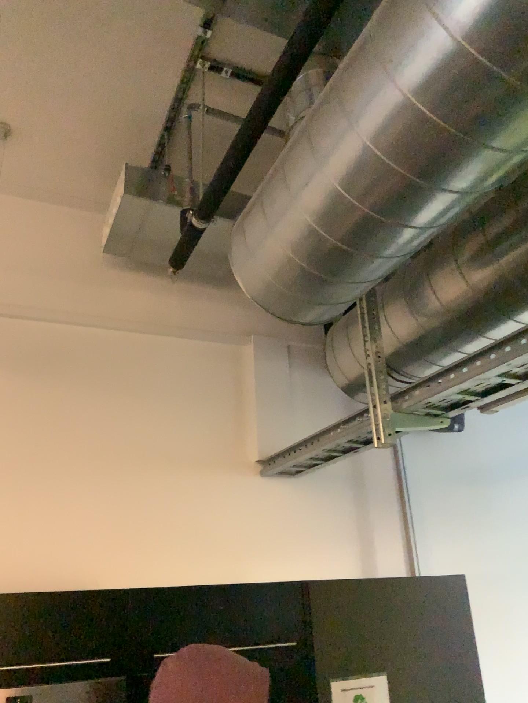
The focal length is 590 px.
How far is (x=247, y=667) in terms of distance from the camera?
1256mm

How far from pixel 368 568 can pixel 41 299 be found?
74.8 inches

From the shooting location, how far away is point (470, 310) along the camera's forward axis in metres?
1.73

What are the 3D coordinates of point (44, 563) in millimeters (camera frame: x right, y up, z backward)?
(-807, -808, -2168)

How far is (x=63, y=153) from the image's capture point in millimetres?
2418

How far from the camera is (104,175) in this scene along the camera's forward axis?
2561 mm

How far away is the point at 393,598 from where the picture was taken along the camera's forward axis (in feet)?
6.70

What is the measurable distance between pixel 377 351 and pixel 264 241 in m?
0.79

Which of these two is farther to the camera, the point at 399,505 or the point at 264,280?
the point at 399,505

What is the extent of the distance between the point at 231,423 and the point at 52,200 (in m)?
1.31

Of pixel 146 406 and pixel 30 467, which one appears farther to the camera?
pixel 146 406

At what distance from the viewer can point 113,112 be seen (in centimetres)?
222

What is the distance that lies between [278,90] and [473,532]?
8.32ft

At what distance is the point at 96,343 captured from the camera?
2.59 m

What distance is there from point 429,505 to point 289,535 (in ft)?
2.71

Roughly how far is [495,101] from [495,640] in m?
2.82

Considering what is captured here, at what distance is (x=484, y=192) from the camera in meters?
1.13

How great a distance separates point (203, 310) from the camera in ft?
9.44

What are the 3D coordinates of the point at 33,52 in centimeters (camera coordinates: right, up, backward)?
(-77, 98, -197)

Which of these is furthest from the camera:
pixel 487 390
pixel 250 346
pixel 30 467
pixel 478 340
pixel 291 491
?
pixel 250 346

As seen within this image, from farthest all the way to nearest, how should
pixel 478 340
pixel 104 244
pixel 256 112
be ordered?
pixel 104 244 → pixel 478 340 → pixel 256 112

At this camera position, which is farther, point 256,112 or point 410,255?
point 410,255

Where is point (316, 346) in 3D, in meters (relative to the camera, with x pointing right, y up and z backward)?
(0.28, -0.01, -3.05)
